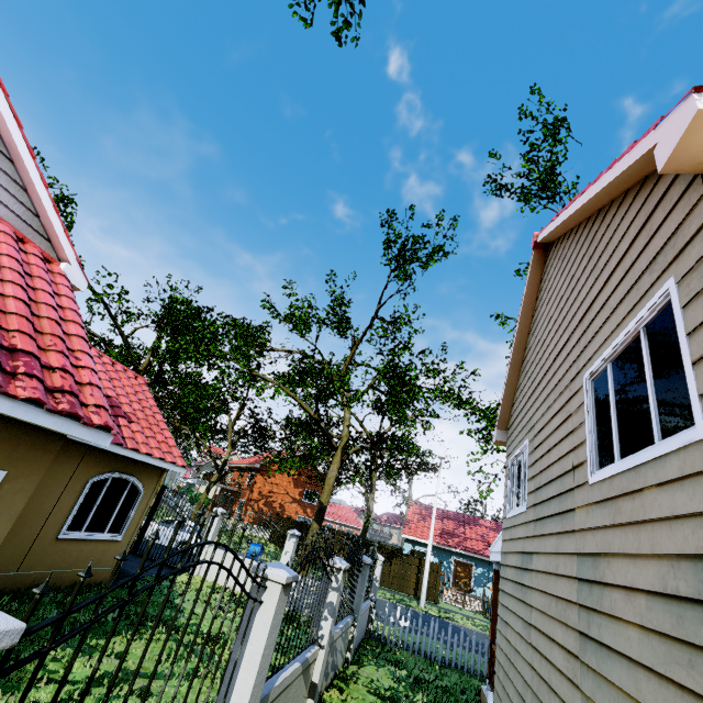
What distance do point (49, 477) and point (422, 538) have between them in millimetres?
28773

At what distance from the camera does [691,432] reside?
2506mm

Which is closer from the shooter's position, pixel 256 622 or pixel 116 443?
pixel 256 622

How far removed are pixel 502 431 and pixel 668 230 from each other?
7580 mm

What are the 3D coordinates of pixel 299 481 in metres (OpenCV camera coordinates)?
(-6.32, 15.77, 42.59)

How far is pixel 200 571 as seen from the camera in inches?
532

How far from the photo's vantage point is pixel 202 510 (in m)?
2.66

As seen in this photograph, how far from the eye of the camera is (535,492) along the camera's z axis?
6.22 m

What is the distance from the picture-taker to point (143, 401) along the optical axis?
470 inches

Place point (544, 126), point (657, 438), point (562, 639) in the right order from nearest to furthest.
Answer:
point (657, 438), point (562, 639), point (544, 126)

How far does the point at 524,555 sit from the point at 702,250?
19.2 feet

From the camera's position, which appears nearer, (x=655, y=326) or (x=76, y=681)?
(x=655, y=326)

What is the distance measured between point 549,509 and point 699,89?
5.12 m

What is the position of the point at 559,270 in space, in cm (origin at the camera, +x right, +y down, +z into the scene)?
(387, -150, 654)

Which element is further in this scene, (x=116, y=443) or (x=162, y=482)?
(x=162, y=482)

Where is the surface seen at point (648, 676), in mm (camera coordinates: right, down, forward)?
(2211, 2415, 2615)

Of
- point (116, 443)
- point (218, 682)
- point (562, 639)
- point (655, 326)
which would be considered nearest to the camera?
point (655, 326)

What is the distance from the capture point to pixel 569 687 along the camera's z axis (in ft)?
12.7

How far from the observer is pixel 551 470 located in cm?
546

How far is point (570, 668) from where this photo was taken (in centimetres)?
391

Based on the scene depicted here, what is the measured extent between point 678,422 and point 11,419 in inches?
286

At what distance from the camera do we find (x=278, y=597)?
388 centimetres

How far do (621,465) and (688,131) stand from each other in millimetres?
2829
